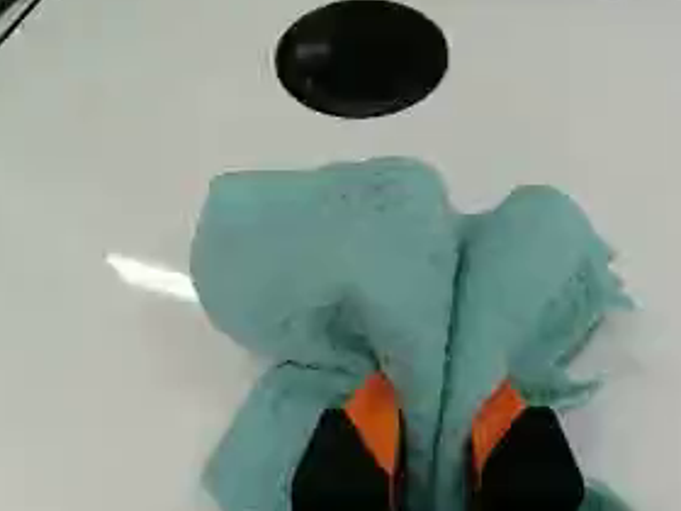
**Question:** Please tell me whether pixel (108, 176) or pixel (407, 441) is farther from the camera. Use a full sentence.
**Answer:** Ranking pixel (108, 176) and pixel (407, 441) by depth, the farther comes out as pixel (108, 176).

**Question:** Estimate depth: pixel (645, 66). (Unit: centimetres) A rough figure will do. Use a full sentence.
**Answer:** The camera is separated from pixel (645, 66) by 28 cm.

**Question:** distance from pixel (108, 176) to pixel (631, 495)? (Unit: centimetres) A rough figure will do. Use a full sentence.
**Answer:** The distance of pixel (108, 176) from pixel (631, 495) is about 24 cm.

**Question:** For this image, determine the depth of pixel (120, 244). (Unit: centimetres) A rough figure will do. Use a full sentence.
**Answer:** Judging by eye, pixel (120, 244) is 25 cm from the camera.

**Question:** How far is pixel (631, 495) from where the picture was taken? (Unit: centimetres) A rough figure will do. Use a full sentence.
**Answer:** The distance from the camera to pixel (631, 495) is 17 cm.

**Question:** Camera-to-pixel (96, 490) range? (Unit: centimetres) A rough figure will do. Use a full sentence.
**Answer:** Pixel (96, 490) has a depth from the camera of 20 cm.

**Question:** What's the 3D distance pixel (212, 98) to pixel (407, 441)? (Unit: centimetres) A rough figure will do. Use a full sentence.
**Answer:** distance from pixel (212, 98) to pixel (407, 441) is roughly 21 cm

**Question:** Say the depth of pixel (212, 98). (Unit: centimetres) A rough figure will do. Use a full sentence.
**Answer:** Judging by eye, pixel (212, 98) is 29 cm from the camera.

